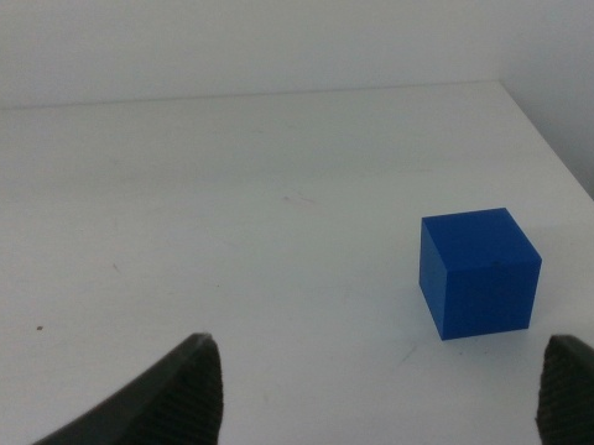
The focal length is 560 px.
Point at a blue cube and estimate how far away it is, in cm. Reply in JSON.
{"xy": [480, 260], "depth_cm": 28.7}
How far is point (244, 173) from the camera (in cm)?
46.7
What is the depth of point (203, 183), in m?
0.455
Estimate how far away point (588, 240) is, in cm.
38.3
